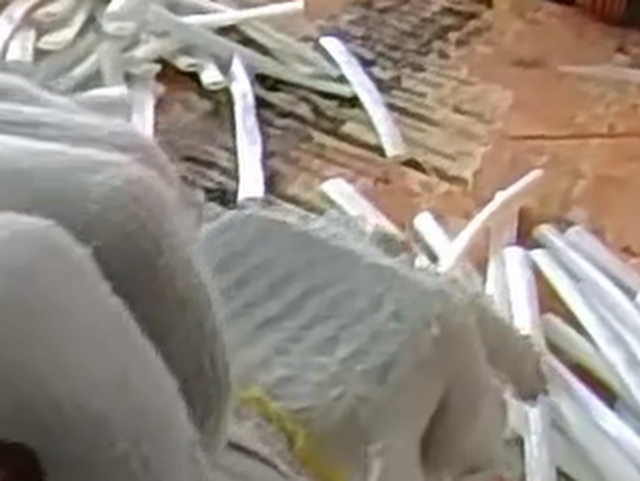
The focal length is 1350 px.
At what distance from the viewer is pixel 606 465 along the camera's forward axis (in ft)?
1.415

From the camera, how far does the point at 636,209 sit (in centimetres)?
58.0

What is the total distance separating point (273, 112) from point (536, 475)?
25.0cm

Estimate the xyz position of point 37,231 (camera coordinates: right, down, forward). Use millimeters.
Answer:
(-37, -1, 177)

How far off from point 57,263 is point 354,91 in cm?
47.4

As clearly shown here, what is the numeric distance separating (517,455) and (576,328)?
7.3 centimetres

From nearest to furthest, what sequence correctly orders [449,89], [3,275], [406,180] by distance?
[3,275] < [406,180] < [449,89]

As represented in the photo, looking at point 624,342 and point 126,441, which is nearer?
point 126,441

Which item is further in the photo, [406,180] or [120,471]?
[406,180]

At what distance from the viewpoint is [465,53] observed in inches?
26.86

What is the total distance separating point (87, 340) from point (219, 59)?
463 millimetres

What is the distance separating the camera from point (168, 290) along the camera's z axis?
20.4 centimetres

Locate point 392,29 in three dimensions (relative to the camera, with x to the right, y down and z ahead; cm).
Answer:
(3.7, -10.9, 69.4)

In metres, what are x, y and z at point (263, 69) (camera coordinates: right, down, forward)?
(-0.027, -0.081, 0.644)

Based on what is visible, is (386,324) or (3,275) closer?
(3,275)

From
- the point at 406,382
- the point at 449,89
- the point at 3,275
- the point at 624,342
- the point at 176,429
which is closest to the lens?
the point at 3,275

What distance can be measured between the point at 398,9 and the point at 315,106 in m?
0.115

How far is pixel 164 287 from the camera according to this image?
20.3cm

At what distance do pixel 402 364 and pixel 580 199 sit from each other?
0.992ft

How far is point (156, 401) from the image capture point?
18.7cm

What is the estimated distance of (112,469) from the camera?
0.184m

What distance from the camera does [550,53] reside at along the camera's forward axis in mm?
692

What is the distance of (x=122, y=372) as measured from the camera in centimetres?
18.1
